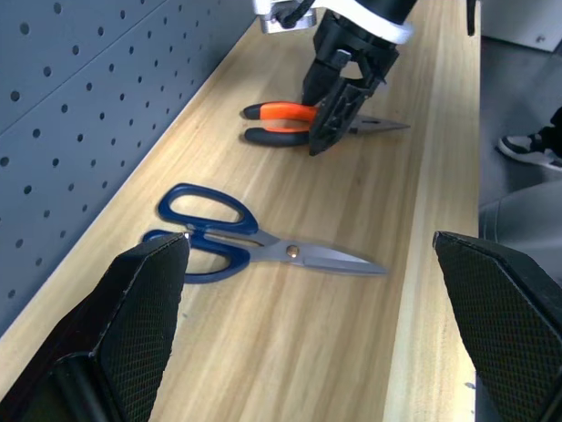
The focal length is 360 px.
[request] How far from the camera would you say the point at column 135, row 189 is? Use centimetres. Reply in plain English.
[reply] The point at column 135, row 189 is at a depth of 29.5 cm.
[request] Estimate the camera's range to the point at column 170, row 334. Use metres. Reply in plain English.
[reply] The distance between the lens and the point at column 170, row 334 is 0.086 m.
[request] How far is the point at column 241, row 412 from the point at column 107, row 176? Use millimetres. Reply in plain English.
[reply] distance from the point at column 241, row 412 to the point at column 107, row 176 is roughly 201 mm
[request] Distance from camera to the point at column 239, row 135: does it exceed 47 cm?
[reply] no
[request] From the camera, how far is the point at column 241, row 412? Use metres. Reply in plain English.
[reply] The point at column 241, row 412 appears at a camera distance of 0.202 m.
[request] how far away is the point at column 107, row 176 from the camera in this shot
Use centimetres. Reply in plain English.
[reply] The point at column 107, row 176 sits 28.2 cm from the camera.
